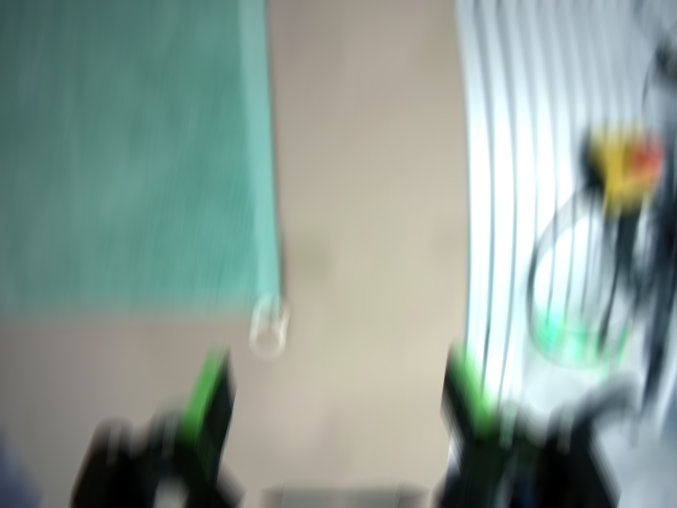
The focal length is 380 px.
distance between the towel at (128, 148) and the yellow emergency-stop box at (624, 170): 50.0 cm.
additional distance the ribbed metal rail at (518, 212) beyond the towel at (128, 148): 15.8 cm.
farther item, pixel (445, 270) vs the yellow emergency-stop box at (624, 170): The yellow emergency-stop box at (624, 170).
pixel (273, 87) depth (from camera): 25.3 cm.
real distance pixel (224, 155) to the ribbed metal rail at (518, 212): 33.5 cm.
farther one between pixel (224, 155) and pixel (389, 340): Pixel (389, 340).
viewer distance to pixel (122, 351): 30.6 cm.
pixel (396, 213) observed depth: 27.9 cm.
